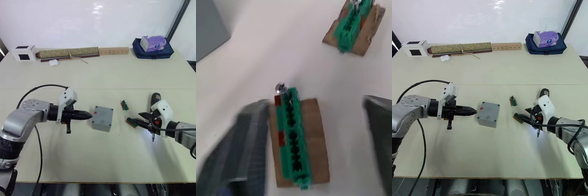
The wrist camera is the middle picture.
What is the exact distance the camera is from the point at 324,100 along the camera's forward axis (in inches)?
5.36

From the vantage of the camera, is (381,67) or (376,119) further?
(381,67)

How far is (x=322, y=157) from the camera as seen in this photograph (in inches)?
4.56

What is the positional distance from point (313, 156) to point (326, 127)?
0.019m

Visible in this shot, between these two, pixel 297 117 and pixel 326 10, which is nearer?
pixel 297 117

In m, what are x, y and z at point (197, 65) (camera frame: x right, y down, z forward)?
(-0.060, -0.021, 0.162)

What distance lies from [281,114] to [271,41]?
0.186 feet

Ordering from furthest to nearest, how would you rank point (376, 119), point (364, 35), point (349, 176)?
point (364, 35), point (349, 176), point (376, 119)

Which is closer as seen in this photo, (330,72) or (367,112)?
(367,112)

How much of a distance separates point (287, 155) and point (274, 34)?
3.26 inches

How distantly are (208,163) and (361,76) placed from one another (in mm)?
97

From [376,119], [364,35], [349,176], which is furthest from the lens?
[364,35]

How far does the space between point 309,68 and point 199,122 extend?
0.224 ft

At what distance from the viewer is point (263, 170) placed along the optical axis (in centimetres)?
7.8

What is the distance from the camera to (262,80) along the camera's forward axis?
0.149m

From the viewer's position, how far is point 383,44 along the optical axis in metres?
0.146

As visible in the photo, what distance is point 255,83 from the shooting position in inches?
5.85

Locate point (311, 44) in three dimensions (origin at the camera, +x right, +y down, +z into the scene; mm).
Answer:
(11, -32, 154)

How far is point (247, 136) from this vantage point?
74 millimetres

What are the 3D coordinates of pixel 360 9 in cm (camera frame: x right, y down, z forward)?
(3.8, -5.1, 14.4)

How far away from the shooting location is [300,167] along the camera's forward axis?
0.111 meters

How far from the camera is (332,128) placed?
12.8 centimetres

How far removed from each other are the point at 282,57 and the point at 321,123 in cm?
5.1
